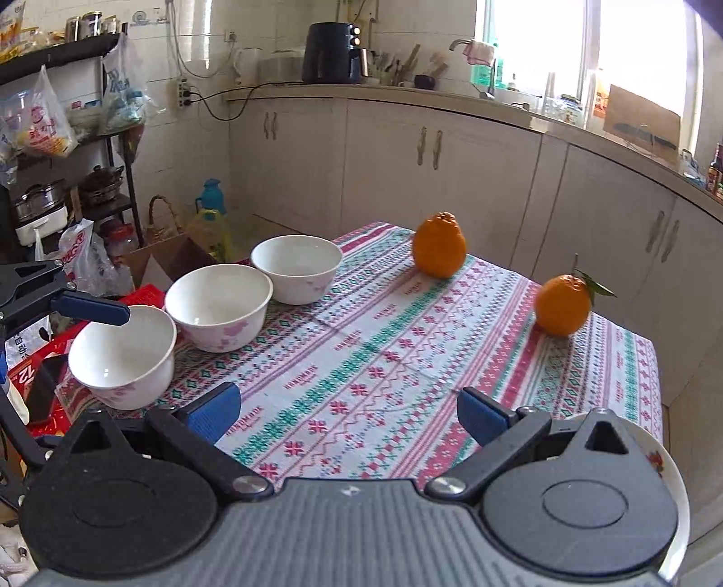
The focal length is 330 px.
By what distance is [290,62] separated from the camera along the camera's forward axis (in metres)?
1.32

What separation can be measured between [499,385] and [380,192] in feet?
3.59

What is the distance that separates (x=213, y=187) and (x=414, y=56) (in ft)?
4.01

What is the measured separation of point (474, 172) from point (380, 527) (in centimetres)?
115.1

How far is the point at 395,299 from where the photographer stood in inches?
16.97

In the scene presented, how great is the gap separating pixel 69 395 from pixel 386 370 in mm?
335

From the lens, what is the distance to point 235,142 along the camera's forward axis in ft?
5.45

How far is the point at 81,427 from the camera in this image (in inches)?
2.63

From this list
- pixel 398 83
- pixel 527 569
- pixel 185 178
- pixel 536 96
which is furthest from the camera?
pixel 185 178

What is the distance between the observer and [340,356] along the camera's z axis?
341mm

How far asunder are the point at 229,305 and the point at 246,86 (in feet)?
5.47

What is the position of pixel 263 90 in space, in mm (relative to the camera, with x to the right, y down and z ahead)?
(-421, -1069, 1349)

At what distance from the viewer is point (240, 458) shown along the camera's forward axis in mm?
237

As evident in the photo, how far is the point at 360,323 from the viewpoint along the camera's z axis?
0.39m

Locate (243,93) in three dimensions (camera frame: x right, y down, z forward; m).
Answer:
(-0.549, -1.120, 1.420)

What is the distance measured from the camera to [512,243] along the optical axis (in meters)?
1.03

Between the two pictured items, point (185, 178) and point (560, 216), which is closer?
point (560, 216)

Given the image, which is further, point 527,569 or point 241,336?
point 241,336

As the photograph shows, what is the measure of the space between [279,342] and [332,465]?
15.0 cm

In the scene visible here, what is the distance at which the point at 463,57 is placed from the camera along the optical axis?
1177mm

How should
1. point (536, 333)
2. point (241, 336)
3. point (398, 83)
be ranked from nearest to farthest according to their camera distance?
point (241, 336) → point (536, 333) → point (398, 83)

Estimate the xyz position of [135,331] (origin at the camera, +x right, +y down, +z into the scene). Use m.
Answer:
(-0.214, 0.022, 0.288)

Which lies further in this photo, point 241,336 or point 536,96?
point 536,96
